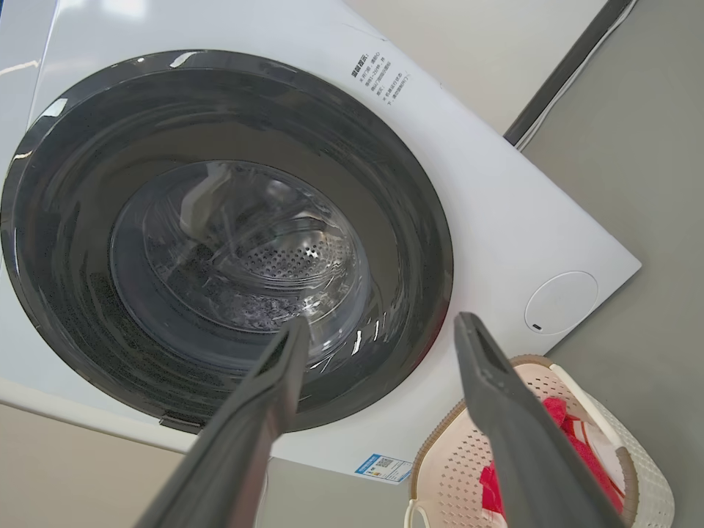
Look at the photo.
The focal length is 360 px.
The real-world distance between the spot at x=492, y=308 and the spot at x=381, y=386 is approximately 190mm.
The distance separating the spot at x=334, y=328 and the spot at x=18, y=174 is roughly 367mm.
Relative to the camera, the spot at x=158, y=317 sits at a depth of 499mm.
The depth of the spot at x=381, y=386 is 517mm.
